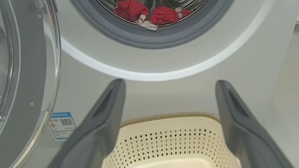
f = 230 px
Report the depth value at the clothes at <165, 15>. -> ~45.4 cm.
Could you check which is nearer to the camera, the point at <184, 92> or the point at <217, 1>? -> The point at <217, 1>.
I'd like the distance from the camera to the point at <171, 13>. -> ~45.3 cm.
The point at <176, 123> is further than the point at <217, 15> by how much? -> ~12.1 cm.
Distance of the point at <132, 148> from the lens? -> ~53.6 cm.
How much distance separates the camera from the point at <192, 26>? -> ~40.6 cm.
